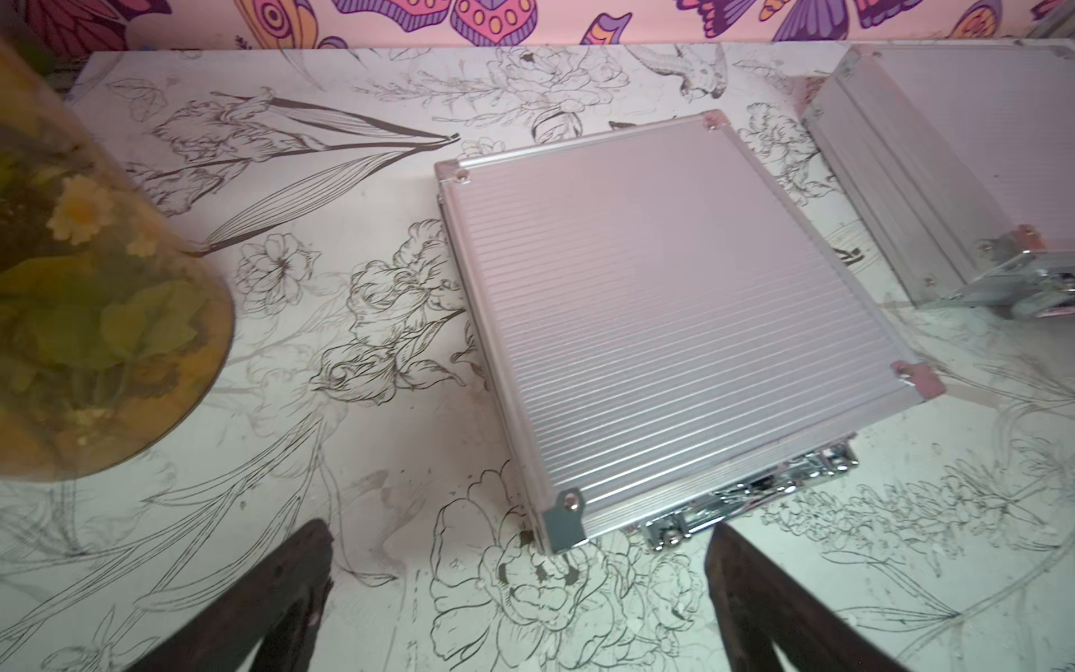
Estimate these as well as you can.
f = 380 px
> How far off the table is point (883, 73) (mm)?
62 mm.
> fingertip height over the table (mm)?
117 mm.
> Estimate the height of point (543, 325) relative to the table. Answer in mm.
62 mm.
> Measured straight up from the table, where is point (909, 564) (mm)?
0 mm.
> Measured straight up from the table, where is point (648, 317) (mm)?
61 mm.
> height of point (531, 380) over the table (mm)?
62 mm.
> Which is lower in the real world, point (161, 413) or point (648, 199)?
Point (161, 413).
